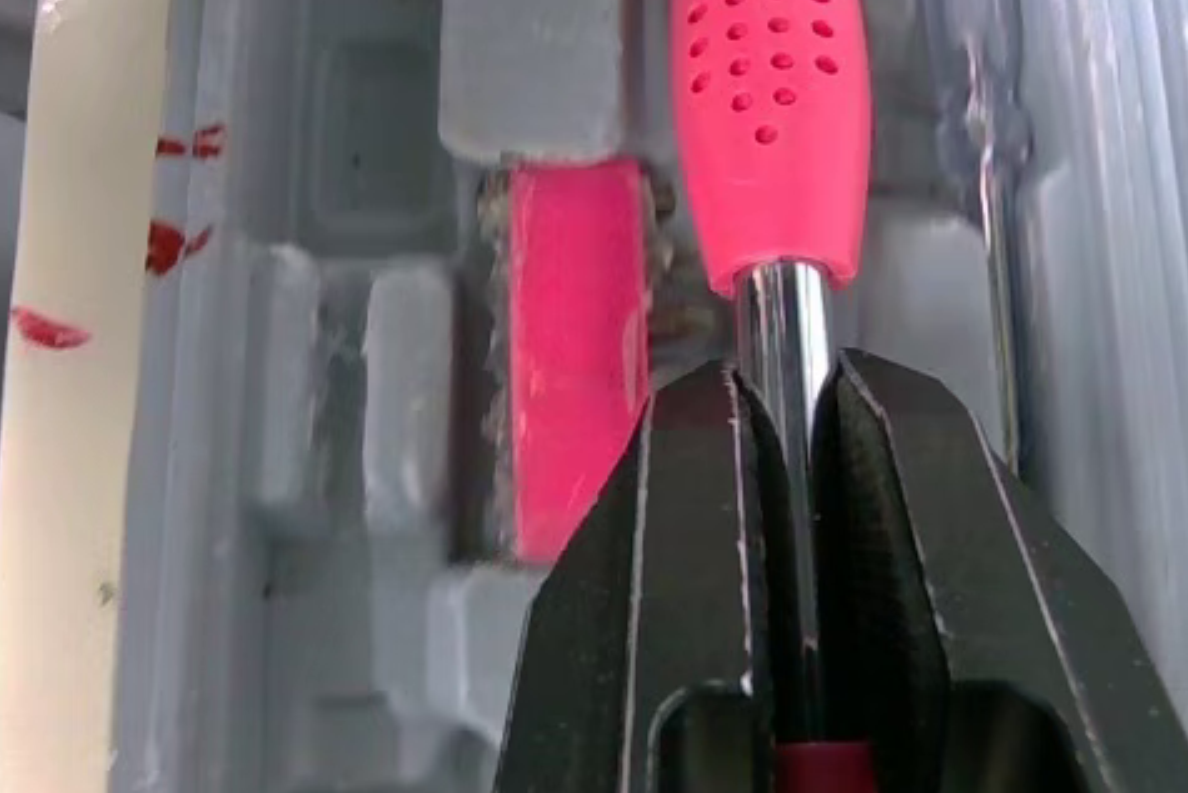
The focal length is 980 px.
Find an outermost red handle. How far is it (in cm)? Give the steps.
Pixel: (769, 28)
Edges: (671, 13), (858, 7)
Size in pixels = √((858 - 671)² + (13 - 7)²) = 187 px
Physical size ≈ 2.2 cm
Depth = focal length · physical size / size in pixels = 980 · 2.2 / 187 = 11.5 cm
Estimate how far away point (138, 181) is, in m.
0.130
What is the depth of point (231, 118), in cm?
11.4
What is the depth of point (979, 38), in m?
0.133
